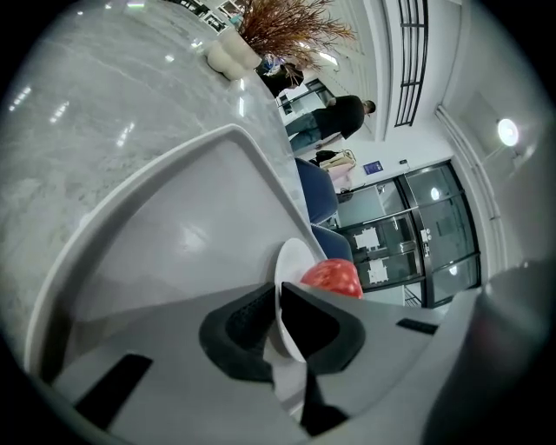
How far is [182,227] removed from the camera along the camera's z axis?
7.2 cm

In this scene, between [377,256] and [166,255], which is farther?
[377,256]

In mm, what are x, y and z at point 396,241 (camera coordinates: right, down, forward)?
(2812, 489, 2450)

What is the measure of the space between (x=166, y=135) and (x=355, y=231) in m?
3.585

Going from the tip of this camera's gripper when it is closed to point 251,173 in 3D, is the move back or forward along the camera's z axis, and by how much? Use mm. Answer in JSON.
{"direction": "forward", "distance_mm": 41}

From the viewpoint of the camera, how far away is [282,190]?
0.182 m

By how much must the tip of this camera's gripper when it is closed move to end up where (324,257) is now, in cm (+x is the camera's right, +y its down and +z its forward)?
(10.4, 3.5, 18.6)

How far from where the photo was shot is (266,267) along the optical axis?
0.442ft

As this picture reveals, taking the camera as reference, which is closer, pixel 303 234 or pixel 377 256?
pixel 303 234

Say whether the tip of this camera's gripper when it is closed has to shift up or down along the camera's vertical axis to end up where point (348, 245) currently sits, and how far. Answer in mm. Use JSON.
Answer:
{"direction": "down", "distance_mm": 61}

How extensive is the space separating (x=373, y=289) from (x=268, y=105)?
3822 millimetres

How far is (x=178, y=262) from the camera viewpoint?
0.065 m

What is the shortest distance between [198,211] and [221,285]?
0.054 meters

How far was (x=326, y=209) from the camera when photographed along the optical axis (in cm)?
65.3

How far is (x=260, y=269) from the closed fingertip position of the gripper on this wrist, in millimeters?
30

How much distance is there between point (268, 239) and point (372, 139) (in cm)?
416.2

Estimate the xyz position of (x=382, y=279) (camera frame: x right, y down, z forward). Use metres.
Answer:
(2.514, 1.409, 2.482)

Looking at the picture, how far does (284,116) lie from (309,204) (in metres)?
4.511

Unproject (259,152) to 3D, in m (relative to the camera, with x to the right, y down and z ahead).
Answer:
(-0.021, -0.082, 0.146)

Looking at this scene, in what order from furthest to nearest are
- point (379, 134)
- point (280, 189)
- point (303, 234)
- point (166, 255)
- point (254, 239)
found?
1. point (379, 134)
2. point (303, 234)
3. point (280, 189)
4. point (254, 239)
5. point (166, 255)

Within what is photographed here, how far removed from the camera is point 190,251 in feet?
0.241

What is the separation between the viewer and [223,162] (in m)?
0.115

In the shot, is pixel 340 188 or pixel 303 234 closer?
pixel 303 234

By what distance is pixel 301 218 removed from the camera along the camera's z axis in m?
0.217

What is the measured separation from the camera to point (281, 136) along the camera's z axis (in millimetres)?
384

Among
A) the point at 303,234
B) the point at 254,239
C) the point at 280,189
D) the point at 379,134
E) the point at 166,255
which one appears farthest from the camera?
the point at 379,134

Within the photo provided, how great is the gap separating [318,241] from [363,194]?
3.281 metres
